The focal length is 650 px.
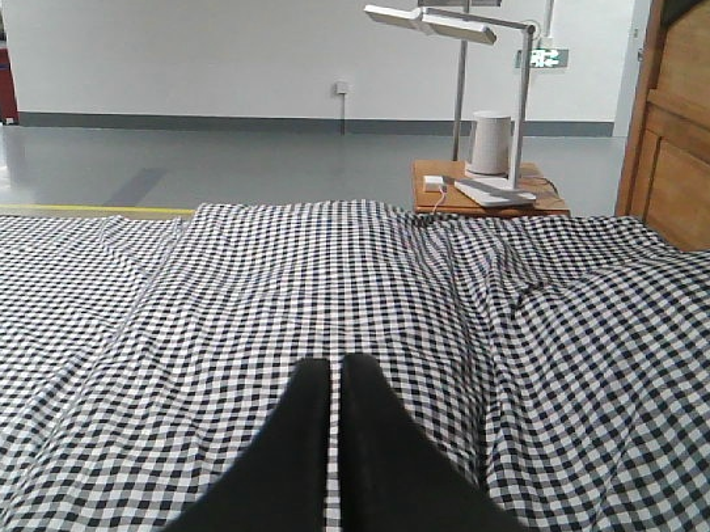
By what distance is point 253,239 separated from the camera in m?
1.33

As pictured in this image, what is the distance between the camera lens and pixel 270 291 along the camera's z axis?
3.514ft

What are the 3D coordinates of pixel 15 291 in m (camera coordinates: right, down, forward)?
(-0.634, 0.048, 1.206)

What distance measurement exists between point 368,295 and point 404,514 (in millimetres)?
935

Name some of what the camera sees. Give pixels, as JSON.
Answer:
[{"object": "white lamp", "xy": [439, 26]}]

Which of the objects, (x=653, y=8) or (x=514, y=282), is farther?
(x=653, y=8)

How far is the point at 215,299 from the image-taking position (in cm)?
108.0

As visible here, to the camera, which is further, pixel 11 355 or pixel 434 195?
pixel 434 195

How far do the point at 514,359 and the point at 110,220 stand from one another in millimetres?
1190

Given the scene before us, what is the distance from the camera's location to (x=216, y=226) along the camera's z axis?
4.673 ft

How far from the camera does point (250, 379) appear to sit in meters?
0.84

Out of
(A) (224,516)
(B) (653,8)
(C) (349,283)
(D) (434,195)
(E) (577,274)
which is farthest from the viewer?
(D) (434,195)

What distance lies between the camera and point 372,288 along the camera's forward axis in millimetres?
1031

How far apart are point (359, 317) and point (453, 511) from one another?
0.88 meters

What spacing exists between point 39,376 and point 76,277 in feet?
1.17

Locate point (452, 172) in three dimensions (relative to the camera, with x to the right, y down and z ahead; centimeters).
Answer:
(30.6, -29.3, 202.2)

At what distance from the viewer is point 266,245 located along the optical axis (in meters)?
1.27

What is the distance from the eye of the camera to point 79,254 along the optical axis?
1371mm
